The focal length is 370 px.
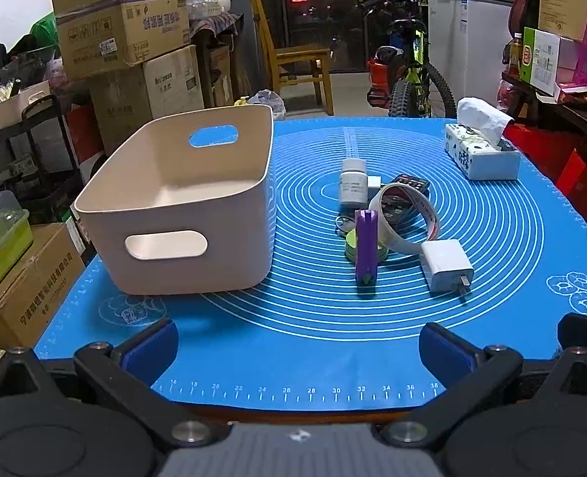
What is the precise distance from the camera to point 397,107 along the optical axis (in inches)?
34.14

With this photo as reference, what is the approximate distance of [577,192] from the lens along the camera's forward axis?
83.0cm

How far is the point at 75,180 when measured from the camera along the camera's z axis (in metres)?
1.097

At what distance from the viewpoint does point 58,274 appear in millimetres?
942

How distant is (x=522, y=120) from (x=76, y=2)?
165.9cm

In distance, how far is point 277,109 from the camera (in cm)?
198.4

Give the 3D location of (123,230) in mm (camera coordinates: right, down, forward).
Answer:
(-153, -7, 308)

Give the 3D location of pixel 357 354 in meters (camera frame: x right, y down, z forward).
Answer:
(0.053, 0.097, 0.296)

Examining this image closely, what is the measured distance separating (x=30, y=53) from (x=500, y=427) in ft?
4.698

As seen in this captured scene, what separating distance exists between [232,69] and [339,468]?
6.957 ft

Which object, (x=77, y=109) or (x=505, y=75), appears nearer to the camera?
(x=77, y=109)

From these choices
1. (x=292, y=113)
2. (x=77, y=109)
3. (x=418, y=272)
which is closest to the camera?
(x=418, y=272)

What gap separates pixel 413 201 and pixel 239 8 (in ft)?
6.609

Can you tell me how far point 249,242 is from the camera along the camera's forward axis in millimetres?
335

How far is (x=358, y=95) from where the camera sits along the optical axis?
2610mm

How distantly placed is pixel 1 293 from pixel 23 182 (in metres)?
0.453

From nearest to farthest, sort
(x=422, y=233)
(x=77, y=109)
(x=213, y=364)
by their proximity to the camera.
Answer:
(x=213, y=364) < (x=422, y=233) < (x=77, y=109)

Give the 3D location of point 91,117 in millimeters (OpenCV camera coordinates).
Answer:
(-713, -425, 1111)

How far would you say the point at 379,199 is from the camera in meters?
0.385

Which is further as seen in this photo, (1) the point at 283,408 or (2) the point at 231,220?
(2) the point at 231,220

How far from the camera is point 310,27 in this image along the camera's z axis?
117.30 inches

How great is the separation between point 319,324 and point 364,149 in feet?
1.339

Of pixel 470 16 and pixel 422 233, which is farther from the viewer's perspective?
pixel 470 16
